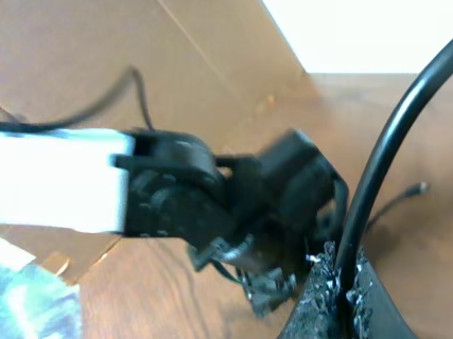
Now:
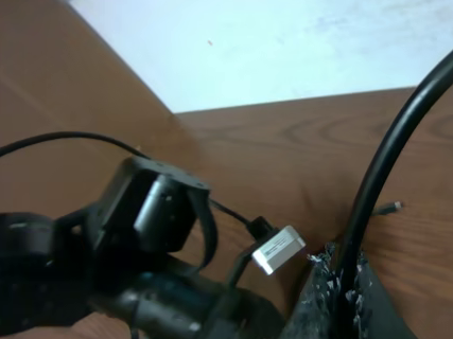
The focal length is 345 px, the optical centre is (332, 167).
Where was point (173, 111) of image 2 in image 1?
[306, 70]
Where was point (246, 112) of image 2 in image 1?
[381, 76]
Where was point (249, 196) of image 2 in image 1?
hidden
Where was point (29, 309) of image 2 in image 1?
moved
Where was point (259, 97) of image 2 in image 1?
[397, 62]
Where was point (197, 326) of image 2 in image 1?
hidden
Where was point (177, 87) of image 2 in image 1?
[315, 43]
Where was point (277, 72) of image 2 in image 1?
[424, 35]
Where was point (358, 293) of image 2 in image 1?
on the gripper
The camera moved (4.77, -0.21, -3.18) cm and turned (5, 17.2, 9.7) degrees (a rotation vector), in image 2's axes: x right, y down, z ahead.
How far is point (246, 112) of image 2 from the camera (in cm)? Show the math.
In image 1: (381, 76)
Lens distortion: small
Without the rotation = (381, 76) rotated by (-5, -17.2, -9.7) degrees = (264, 109)
Parallax in x = 264 - 246 = 18 px
Pixels from centre = 264 - 332 = -68 px
Depth = (focal length · move right - pixels from centre · move ahead) / parallax = (345 · 4.77 - (-68) · (-3.18)) / 18 = (1645.65 - 216.24) / 18 = 1429.41 / 18 = 79.4 cm
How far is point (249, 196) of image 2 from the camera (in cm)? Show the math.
In image 1: hidden, so can't triangulate
Estimated depth ≈ 58.2 cm
